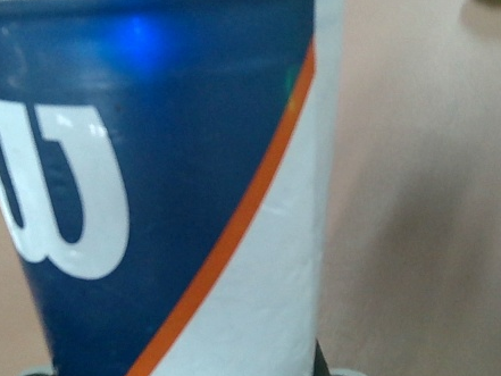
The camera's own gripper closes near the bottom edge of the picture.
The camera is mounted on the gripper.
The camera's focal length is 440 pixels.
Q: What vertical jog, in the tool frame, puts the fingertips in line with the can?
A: up: 8.6cm
